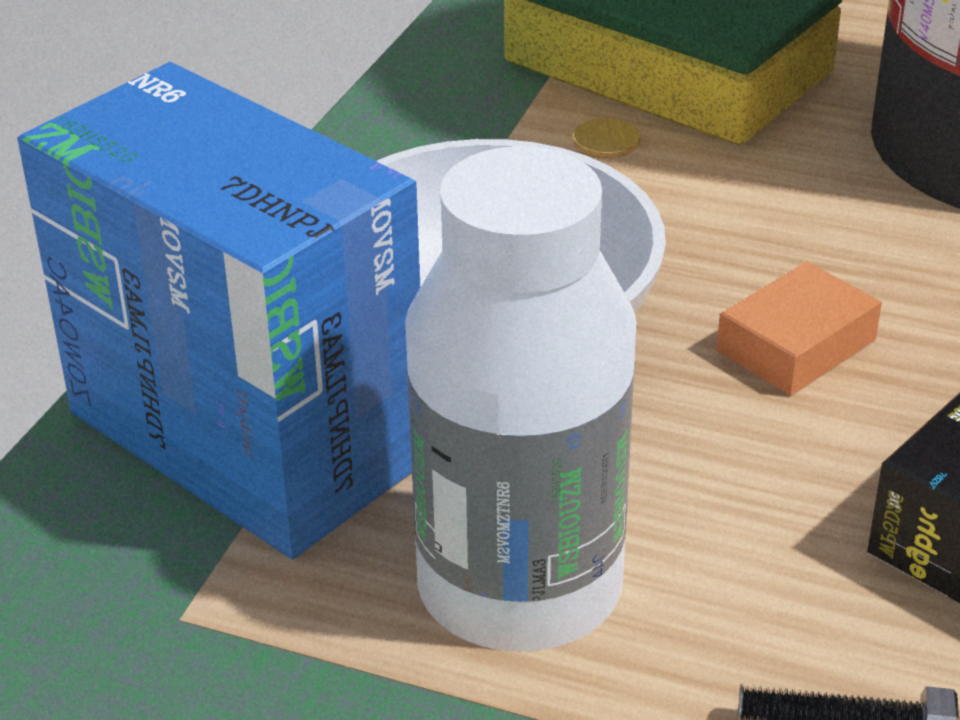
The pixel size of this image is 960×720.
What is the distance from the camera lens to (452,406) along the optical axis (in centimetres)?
34.9

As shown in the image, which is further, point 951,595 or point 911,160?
point 911,160

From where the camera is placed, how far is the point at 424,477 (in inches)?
14.52

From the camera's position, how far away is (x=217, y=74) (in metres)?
2.400

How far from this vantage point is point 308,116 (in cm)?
231.3

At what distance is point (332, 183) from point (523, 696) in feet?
0.371

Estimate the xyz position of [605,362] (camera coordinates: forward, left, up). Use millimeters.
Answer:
(346, -24, 0)

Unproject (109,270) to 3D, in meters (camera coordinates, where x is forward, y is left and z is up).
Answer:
(0.399, 0.081, 0.019)

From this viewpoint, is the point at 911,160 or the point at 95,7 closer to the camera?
the point at 911,160

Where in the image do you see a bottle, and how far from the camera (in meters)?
(520, 405), 0.343 meters

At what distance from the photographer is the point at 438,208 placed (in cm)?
49.1

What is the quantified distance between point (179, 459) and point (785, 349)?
14.7 cm

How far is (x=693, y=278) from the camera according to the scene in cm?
48.9

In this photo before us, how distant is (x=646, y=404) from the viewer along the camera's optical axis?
1.469ft

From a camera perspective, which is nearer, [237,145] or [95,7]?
[237,145]

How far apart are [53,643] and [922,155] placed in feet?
0.904

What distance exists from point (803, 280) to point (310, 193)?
0.482 ft

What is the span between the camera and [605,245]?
0.477 meters

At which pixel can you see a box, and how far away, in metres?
(230, 298), 0.370 metres
